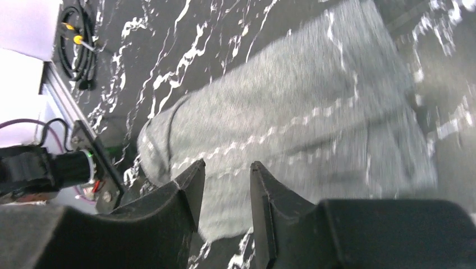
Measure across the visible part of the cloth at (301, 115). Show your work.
Real span: about 27.5 cm
Edges: (141, 155), (411, 88)
Span in the image = sqrt((411 - 141)^2 + (155 - 88)^2) = 278 px
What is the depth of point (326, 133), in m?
0.195
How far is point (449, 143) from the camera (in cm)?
15.3
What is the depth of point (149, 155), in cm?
28.9
